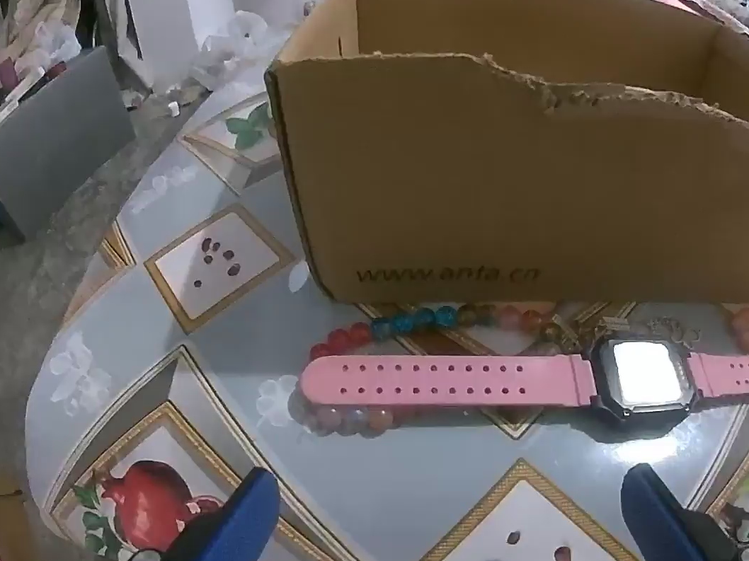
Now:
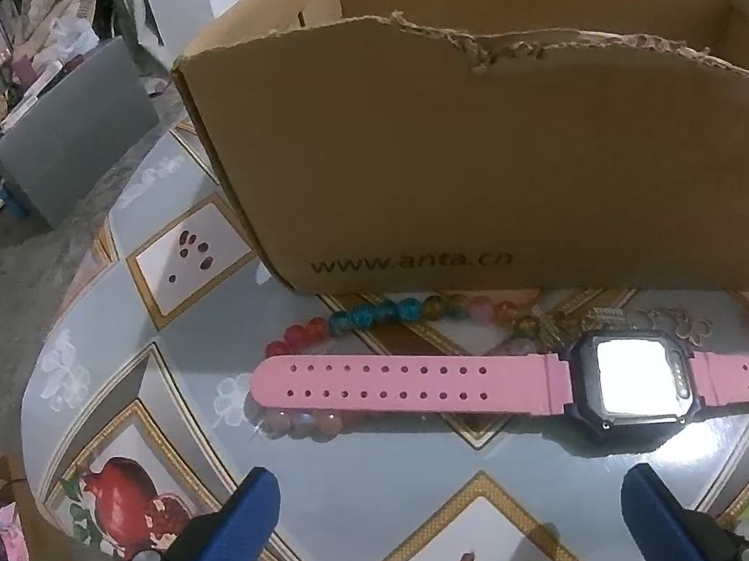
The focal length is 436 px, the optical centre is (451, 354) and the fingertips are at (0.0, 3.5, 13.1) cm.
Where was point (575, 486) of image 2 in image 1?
[602, 469]
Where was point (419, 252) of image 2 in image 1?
[458, 265]
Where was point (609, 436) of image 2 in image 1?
[629, 423]
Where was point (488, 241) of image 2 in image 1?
[520, 258]
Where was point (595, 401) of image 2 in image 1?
[615, 393]
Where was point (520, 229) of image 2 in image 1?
[552, 248]
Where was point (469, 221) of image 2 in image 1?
[511, 239]
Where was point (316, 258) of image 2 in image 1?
[363, 267]
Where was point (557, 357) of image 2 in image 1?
[580, 357]
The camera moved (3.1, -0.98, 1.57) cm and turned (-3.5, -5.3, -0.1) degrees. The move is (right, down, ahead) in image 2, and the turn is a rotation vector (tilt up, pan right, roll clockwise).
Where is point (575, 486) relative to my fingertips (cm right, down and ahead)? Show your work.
In image 1: (602, 469)
Lens distortion: small
Without the rotation = (602, 469) rotated by (3.5, 5.3, 0.1) degrees = (646, 445)
Shift in x = 646 - 575 = 71 px
Pixels from centre = 646 - 451 = 195 px
Depth = (focal length * move right - pixels from centre * move ahead) / shift = (436 * 3.1 - 195 * 1.57) / 71 = (1351.6 - 306.15) / 71 = 1045.45 / 71 = 14.7 cm
Right of the camera ~ 4.4 cm
Down from the camera ~ 4.7 cm
Offset = (right, down, depth) - fingertips = (4.4, 4.7, 14.7) - (0.0, 3.5, 13.1) = (4.4, 1.2, 1.6) cm
Between the fingers? maybe
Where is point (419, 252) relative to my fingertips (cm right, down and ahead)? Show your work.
In image 1: (458, 265)
Lens distortion: small
Without the rotation = (458, 265) rotated by (3.5, 5.3, 0.1) degrees = (499, 236)
Shift in x = 499 - 419 = 80 px
Pixels from centre = 499 - 451 = 48 px
Depth = (focal length * move right - pixels from centre * move ahead) / shift = (436 * 3.1 - 48 * 1.57) / 80 = (1351.6 - 75.36) / 80 = 1276.24 / 80 = 16.0 cm
Right of the camera = (x - centre x) * depth / focal length = (419 - 451) * 16.0 / 436 = -1.2 cm
Down from the camera = (y - centre y) * depth / focal length = (252 - 354) * 16.0 / 436 = -3.7 cm
Offset = (right, down, depth) - fingertips = (-1.2, -3.7, 16.0) - (0.0, 3.5, 13.1) = (-1.2, -7.2, 2.9) cm
Between the fingers? no
